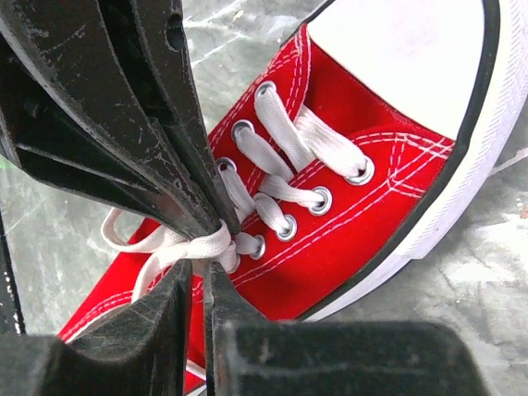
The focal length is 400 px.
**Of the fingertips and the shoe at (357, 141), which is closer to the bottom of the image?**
the fingertips

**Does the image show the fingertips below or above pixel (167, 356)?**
above

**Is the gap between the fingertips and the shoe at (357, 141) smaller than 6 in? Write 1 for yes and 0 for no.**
1

